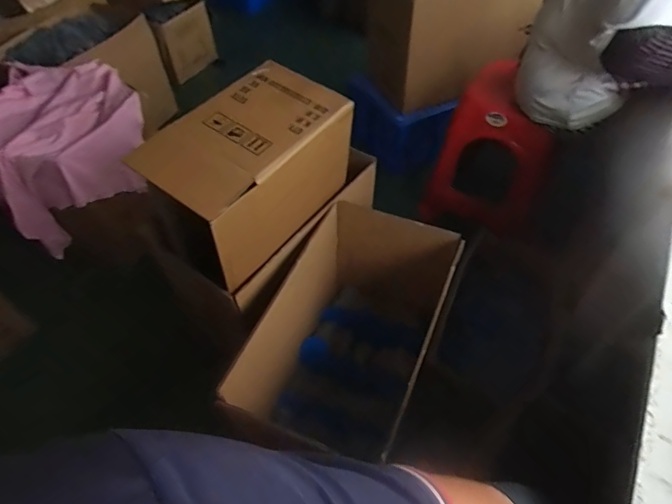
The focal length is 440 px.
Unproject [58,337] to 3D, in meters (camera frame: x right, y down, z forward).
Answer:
(-0.612, 0.189, 0.974)

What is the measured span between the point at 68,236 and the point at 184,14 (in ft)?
5.394

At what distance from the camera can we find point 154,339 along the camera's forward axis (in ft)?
3.429

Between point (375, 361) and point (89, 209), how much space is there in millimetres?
992

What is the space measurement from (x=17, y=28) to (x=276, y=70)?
4.605ft

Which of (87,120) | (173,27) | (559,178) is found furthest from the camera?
(173,27)

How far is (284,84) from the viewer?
0.951m

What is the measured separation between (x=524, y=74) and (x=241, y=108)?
78.9 centimetres

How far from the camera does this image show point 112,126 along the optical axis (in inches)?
52.57

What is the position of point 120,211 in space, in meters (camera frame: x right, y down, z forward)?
(-0.700, -0.131, 1.437)

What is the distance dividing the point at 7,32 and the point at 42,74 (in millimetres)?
454

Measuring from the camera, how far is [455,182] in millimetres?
1724

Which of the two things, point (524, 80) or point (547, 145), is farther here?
point (547, 145)

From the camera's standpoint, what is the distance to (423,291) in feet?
4.117

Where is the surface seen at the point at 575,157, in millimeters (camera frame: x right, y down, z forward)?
(778, -308, 1433)

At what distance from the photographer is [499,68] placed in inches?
53.35

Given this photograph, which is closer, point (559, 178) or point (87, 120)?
point (87, 120)

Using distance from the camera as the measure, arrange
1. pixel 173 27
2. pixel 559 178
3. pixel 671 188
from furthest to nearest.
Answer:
1. pixel 173 27
2. pixel 559 178
3. pixel 671 188

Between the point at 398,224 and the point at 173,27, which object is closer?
the point at 398,224

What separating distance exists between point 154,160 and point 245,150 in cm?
16.7

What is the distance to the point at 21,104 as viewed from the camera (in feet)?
4.524

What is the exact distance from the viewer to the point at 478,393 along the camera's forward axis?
1322 mm

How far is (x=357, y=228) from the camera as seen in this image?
1.174 m
